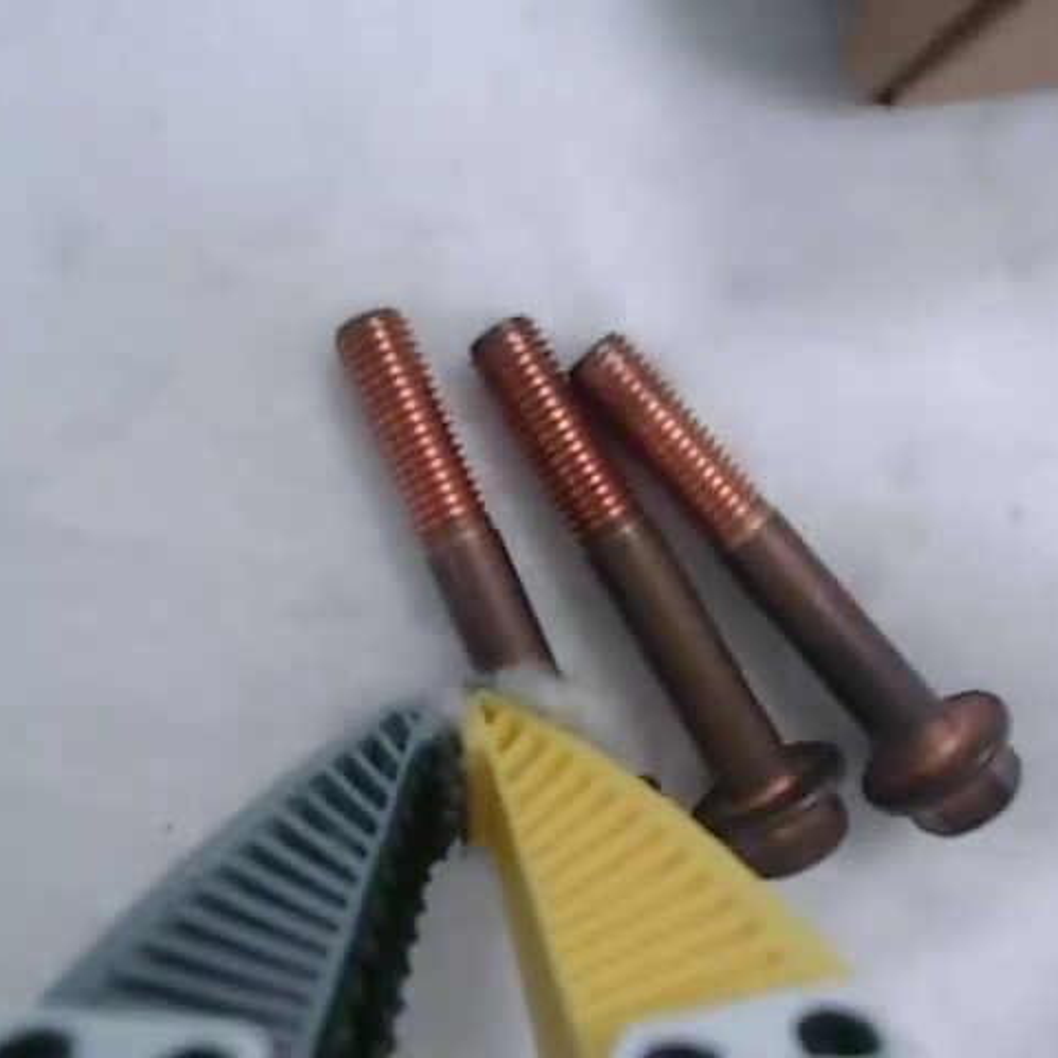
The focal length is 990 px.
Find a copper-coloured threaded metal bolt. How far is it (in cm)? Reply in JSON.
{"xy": [428, 497], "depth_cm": 12.1}
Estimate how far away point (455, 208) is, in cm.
12.8
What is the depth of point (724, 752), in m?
0.12
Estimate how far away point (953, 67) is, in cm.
11.6
